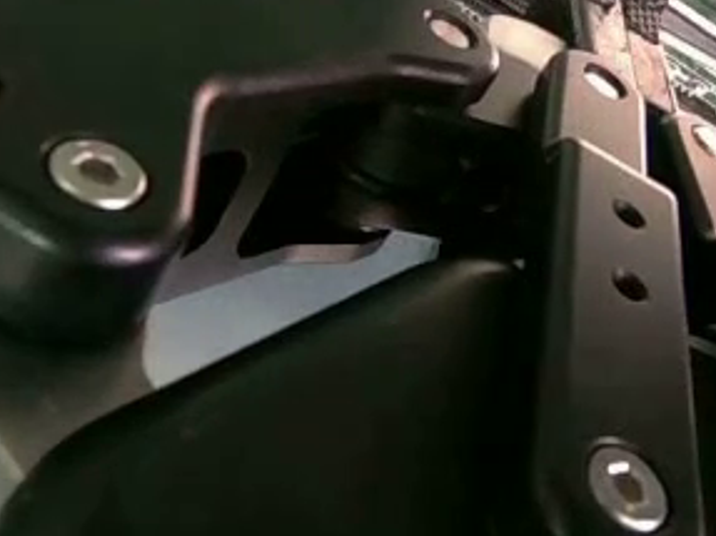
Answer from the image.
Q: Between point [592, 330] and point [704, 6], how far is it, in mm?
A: I'd say 98 mm.
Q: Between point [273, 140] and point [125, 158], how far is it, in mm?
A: I'd say 23 mm.
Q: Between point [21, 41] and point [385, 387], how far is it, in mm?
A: I'd say 41 mm.
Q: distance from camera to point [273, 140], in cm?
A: Somewhere near 10.1 cm.
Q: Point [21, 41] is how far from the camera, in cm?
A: 8.6 cm or so.
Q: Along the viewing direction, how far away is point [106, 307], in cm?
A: The camera is 7.8 cm from point [106, 307].
